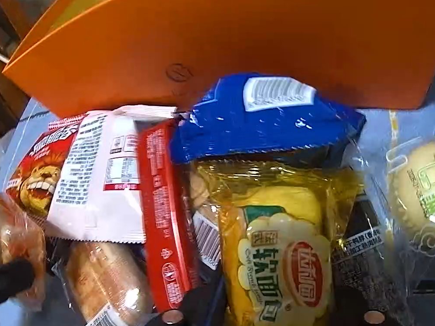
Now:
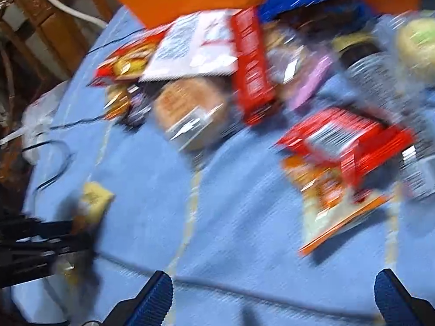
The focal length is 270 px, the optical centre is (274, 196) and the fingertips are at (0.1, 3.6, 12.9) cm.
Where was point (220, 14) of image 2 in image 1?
[128, 127]
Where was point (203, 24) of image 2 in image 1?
[105, 146]
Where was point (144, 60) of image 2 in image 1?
[46, 197]
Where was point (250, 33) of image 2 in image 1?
[160, 188]
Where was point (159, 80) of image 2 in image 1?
[62, 238]
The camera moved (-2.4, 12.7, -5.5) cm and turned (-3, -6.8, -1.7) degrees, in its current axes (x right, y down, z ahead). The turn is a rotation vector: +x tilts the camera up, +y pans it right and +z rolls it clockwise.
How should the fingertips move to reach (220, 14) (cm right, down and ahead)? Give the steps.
Same point in image 1: (128, 127)
Lens distortion: too large to triangulate
Depth ≈ 22.5 cm
Right of the camera ≈ -5.4 cm
Down from the camera ≈ -18.6 cm
From the fingertips = (right, down, depth) − fingertips = (-5.4, -18.6, 22.5) − (0.1, 3.6, 12.9) = (-5.5, -22.2, 9.6) cm
Would closing now pinch that exact spot? no
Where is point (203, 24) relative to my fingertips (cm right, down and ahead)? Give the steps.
Same point in image 1: (105, 146)
Lens distortion: too large to triangulate
Depth ≈ 22.6 cm
Right of the camera ≈ -7.2 cm
Down from the camera ≈ -17.5 cm
From the fingertips = (right, down, depth) − fingertips = (-7.2, -17.5, 22.6) − (0.1, 3.6, 12.9) = (-7.3, -21.1, 9.7) cm
Would closing now pinch that exact spot? no
